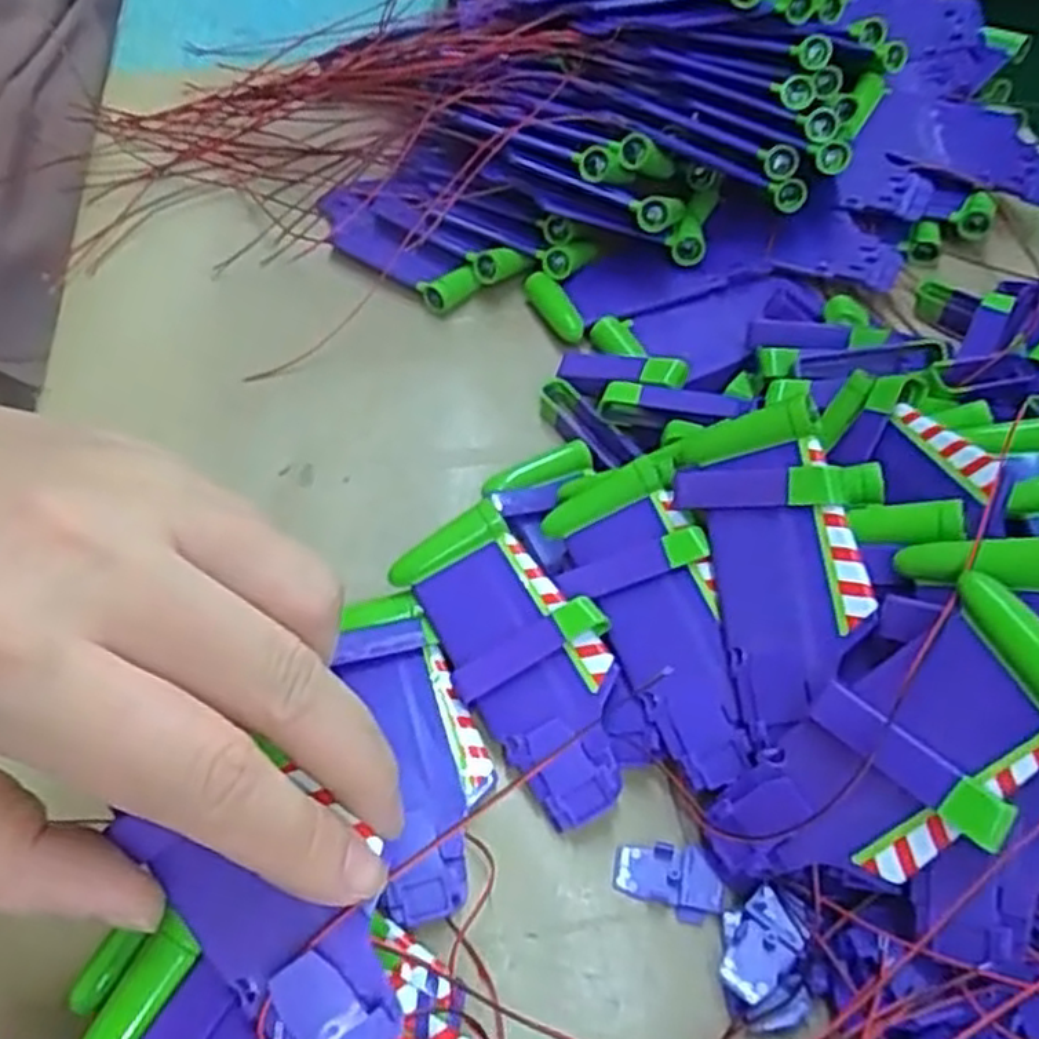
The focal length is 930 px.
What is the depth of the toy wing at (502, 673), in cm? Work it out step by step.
Endpoints: (424, 538), (615, 803)
Actual span ≈ 9.1 cm
Span in pixels = √((615 − 424)² + (803 − 538)²) = 327 px
Depth = focal length × actual span / span in pixels = 930 × 9.1 / 327 = 25.9 cm
